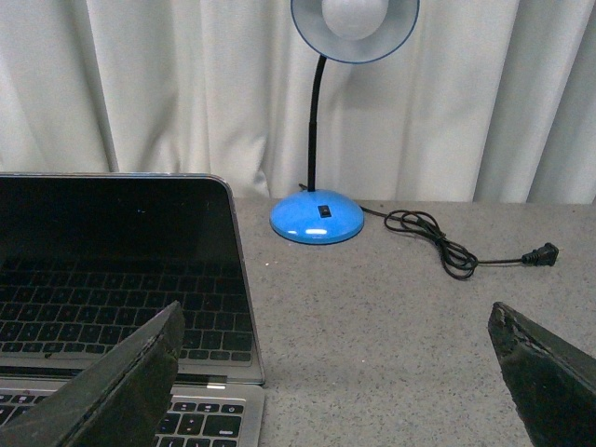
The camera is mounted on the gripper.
**Question:** What's the camera depth reading for the spot at 350,125?
**Answer:** Approx. 593 millimeters

**Question:** Camera distance of the spot at 158,115?
**Answer:** Approx. 612 millimeters

**Question:** Find the distance between the spot at 535,159 and the camera.
**Answer:** Approx. 615 millimeters

**Question:** Estimate how far from the lens the spot at 132,25 is.
**Answer:** Approx. 529 millimeters

**Question:** What's the depth of the spot at 395,135 in this frame?
**Answer:** Approx. 605 millimeters

